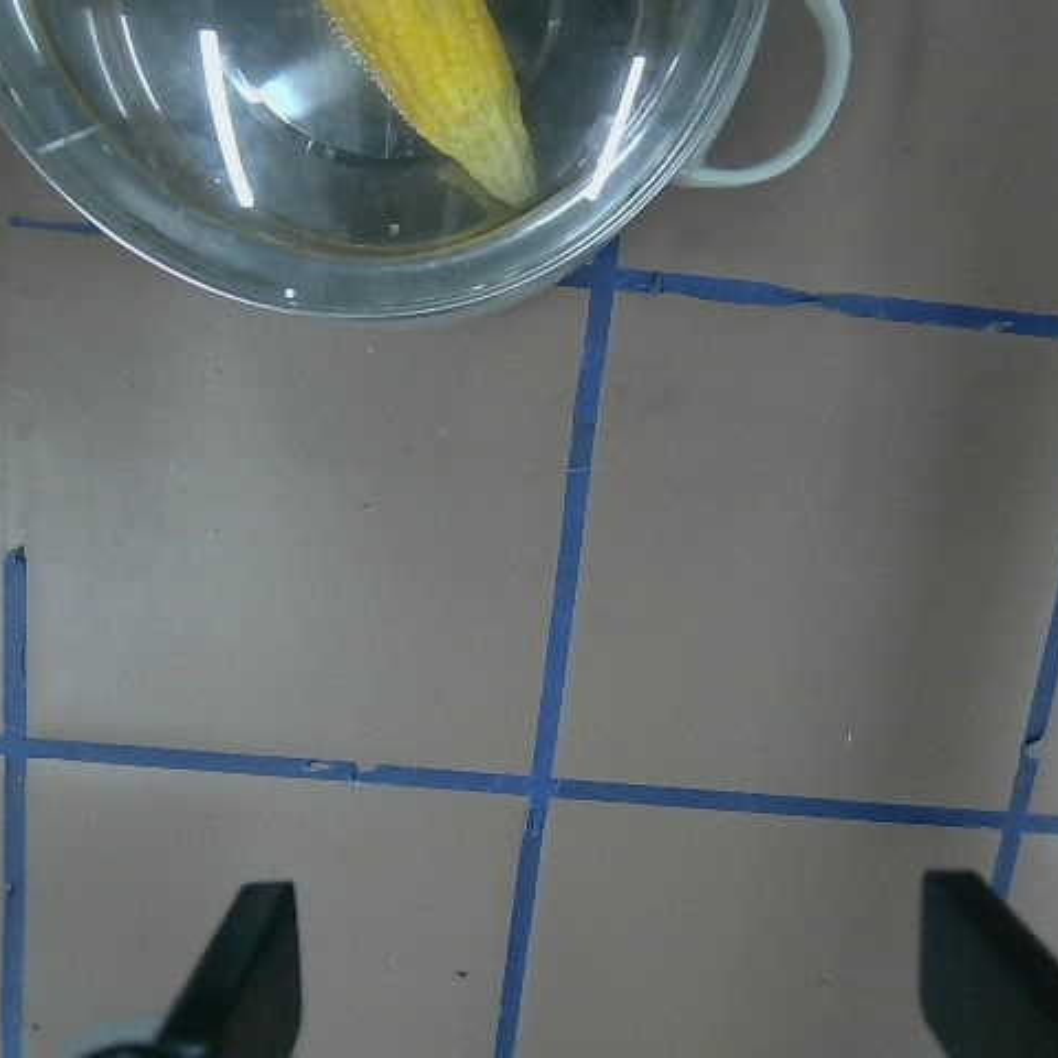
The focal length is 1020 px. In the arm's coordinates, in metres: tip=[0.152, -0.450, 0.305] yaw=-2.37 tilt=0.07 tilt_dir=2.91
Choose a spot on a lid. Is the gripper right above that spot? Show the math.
Lid: pixel (150, 155)
Going straight down, the gripper lands at: (528, 553)
Gap right in the image ≈ -0.128 m
Gap up in the image ≈ 0.158 m
Image right, in the arm's axes = (cos(yaw), sin(yaw)) = (cos(-2.37), sin(-2.37)) = (-0.717, -0.697)
Image up, in the arm's axes = (-sin(yaw), cos(yaw)) = (0.697, -0.717)
Move = gap right × image right + gap up × image up = -0.128 × (-0.717, -0.697) + 0.158 × (0.697, -0.717) = (0.202, -0.024) m
New position = tip + move = (0.152, -0.450) + (0.202, -0.024) = (0.354, -0.474) m
Length of the move = √(0.202² + (-0.024)²) = 0.203 m
Lined up (within 0.02 m)? 0.203 ≥ 0.02, so no
